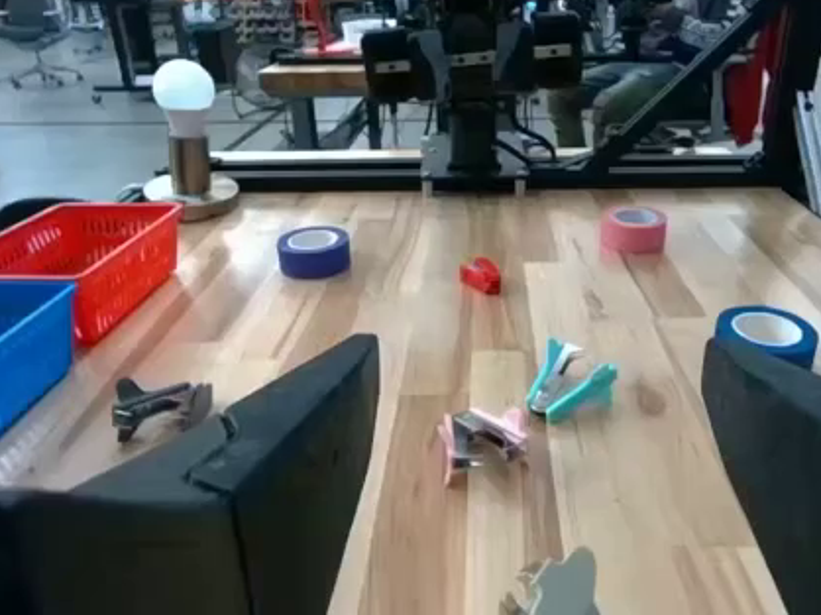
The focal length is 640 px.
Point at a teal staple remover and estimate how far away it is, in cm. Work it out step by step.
Pixel: (554, 397)
Endpoints: (538, 374), (609, 402)
Size in the image = sqrt((609 - 538)^2 + (402 - 374)^2) = 76 px
Physical size ≈ 4.7 cm
Depth = focal length * physical size / size in the image = 640 * 4.7 / 76 = 39.6 cm
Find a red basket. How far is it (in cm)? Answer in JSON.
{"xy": [122, 258], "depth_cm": 46.8}
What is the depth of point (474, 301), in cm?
50.5
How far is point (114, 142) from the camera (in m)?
3.769
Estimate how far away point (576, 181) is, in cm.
74.9
